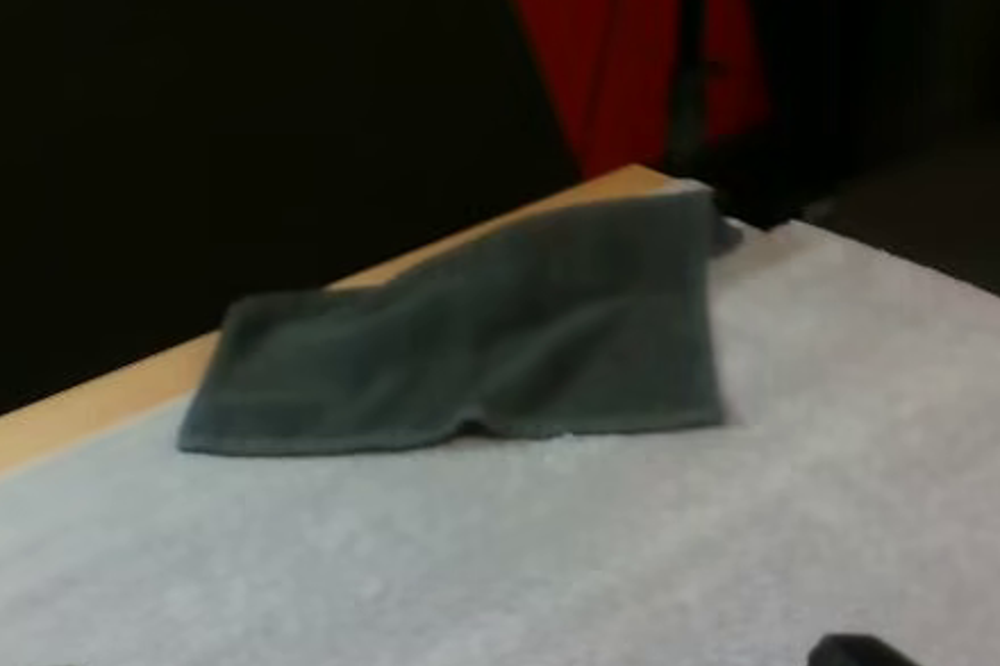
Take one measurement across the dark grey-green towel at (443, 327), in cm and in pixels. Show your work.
Real size ≈ 27.1 cm
Opposite edges: (218, 344), (706, 308)
Size in the image = √((706 - 218)² + (344 - 308)²) = 489 px
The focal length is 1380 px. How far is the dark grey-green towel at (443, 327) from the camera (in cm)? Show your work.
Distance from the camera = focal length × real size / size in the image = 1380 × 27.1 / 489 = 76.5 cm
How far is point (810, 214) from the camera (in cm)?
90.6
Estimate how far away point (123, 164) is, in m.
1.07
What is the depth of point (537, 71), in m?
1.23
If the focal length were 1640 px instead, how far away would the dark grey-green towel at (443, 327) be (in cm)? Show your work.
Distance from the camera = focal length × real size / size in the image = 1640 × 27.1 / 489 = 90.9 cm
